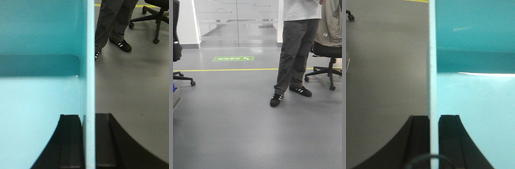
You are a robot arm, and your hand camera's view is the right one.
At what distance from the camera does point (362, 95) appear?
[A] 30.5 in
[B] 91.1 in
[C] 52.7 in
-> C
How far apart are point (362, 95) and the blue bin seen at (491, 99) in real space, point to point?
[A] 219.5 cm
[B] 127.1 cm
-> B
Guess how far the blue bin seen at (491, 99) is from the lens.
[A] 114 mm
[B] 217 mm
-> B
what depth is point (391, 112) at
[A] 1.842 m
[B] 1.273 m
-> B
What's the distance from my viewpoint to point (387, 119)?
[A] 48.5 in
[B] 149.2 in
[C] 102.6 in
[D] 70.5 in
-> A
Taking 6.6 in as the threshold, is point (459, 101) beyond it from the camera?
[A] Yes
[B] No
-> A
